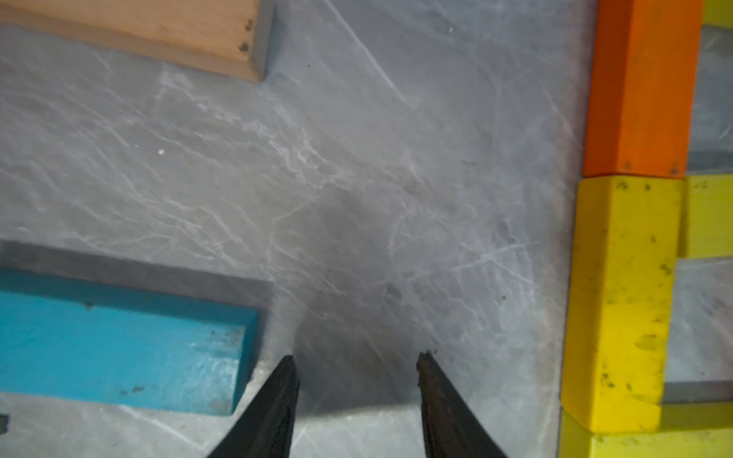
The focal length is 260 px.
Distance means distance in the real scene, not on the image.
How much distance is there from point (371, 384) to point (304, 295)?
0.043 meters

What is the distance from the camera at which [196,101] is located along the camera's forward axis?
92 millimetres

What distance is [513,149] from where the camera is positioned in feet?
0.339

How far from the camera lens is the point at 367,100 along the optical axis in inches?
3.82

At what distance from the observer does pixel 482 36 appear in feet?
0.328

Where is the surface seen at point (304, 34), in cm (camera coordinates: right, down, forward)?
(-2.0, -6.4, 9.4)

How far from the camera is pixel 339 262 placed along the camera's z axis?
0.099 metres

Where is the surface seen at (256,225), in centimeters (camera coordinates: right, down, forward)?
(-3.8, 0.0, 9.6)

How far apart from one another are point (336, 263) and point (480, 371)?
73mm

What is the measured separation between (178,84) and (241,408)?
11.4 cm

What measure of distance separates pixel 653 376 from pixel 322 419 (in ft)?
0.419

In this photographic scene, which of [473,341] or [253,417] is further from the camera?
[473,341]

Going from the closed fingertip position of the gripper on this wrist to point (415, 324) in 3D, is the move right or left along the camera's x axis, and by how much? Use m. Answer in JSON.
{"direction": "right", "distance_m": 0.022}

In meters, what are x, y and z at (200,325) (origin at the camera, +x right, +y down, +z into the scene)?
(-0.050, 0.030, 0.082)

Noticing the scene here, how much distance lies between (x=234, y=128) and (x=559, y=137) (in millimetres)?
127

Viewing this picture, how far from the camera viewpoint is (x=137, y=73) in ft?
0.293

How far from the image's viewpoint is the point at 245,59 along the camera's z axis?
0.079 meters

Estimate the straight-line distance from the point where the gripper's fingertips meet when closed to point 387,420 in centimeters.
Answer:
2.8

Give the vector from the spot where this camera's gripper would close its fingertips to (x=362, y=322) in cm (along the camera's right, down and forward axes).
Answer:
(0.1, -1.4, 0.6)

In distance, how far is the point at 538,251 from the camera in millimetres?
107

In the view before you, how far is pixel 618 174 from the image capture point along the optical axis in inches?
3.72

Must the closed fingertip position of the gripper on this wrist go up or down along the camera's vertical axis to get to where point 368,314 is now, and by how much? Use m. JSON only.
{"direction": "up", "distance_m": 0.017}

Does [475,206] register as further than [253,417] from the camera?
Yes

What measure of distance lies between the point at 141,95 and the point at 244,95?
0.035m
